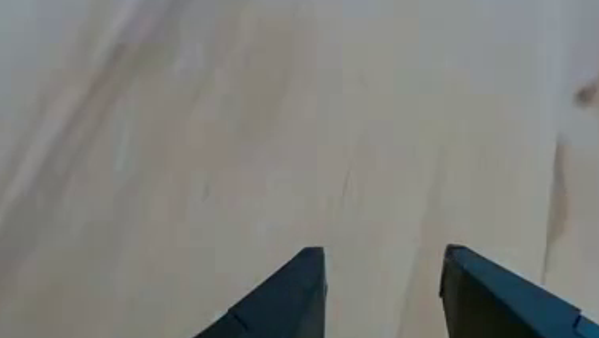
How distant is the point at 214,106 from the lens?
185mm

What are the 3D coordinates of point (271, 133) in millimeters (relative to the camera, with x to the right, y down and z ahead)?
(-10, -13, 183)

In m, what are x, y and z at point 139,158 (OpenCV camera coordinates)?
(-0.053, -0.003, 0.174)

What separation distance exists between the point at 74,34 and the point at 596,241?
0.667ft

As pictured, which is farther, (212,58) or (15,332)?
(212,58)

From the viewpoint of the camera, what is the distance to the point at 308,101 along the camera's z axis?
0.624 feet

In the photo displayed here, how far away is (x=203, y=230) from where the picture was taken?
6.52 inches

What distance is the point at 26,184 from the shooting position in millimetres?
166

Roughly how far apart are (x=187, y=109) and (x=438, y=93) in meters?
0.095

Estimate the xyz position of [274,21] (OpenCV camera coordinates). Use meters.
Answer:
(-0.010, -0.058, 0.204)

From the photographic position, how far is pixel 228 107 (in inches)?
7.30

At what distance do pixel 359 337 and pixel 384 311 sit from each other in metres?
0.012

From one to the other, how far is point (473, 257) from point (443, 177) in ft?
0.295

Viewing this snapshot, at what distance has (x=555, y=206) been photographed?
0.184 metres

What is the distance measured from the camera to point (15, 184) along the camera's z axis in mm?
165

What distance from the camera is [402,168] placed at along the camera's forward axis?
183mm

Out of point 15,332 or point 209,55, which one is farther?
point 209,55

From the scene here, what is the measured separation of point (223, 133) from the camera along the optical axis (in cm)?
18.1

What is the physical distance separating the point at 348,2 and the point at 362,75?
1.42 inches

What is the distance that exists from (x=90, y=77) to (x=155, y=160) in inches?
1.58
